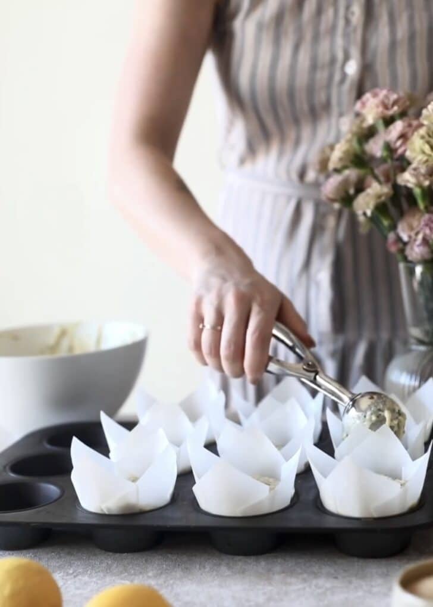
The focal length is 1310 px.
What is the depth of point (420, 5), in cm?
142.2
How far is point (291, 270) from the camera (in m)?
1.495
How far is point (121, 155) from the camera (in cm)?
135.1
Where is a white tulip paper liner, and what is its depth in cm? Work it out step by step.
Location: (370, 476)
Edge pixels: (314, 478), (426, 473)
Span in pixels = √((426 − 314)² + (478 − 473)²) = 112 px
Physical span ≈ 8.4 cm
Depth = focal length × physical span / span in pixels = 1310 × 8.4 / 112 = 98.2 cm
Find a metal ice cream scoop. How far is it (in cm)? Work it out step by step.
Location: (325, 384)
Edge pixels: (273, 336), (404, 433)
Span in pixels = √((404 − 273)² + (433 − 336)²) = 163 px
Physical span ≈ 13.8 cm
Depth = focal length × physical span / span in pixels = 1310 × 13.8 / 163 = 110.9 cm
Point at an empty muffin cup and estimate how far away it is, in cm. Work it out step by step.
Location: (42, 465)
Edge pixels: (7, 469), (71, 463)
Span in pixels = √((71 − 7)² + (469 − 463)²) = 64 px
Physical span ≈ 5.7 cm
Depth = focal length × physical span / span in pixels = 1310 × 5.7 / 64 = 116.7 cm
